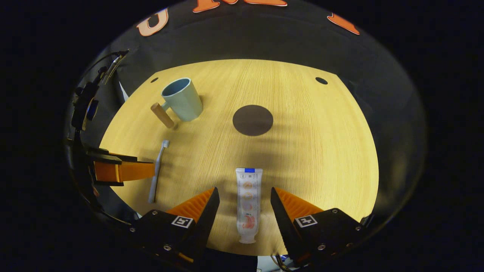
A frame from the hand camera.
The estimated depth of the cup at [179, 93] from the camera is 7.1 in.
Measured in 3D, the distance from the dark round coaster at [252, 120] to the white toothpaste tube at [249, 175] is 4.8 in.
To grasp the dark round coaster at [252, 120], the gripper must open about 3.2 in.
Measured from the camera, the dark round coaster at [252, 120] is 9.5 in away.
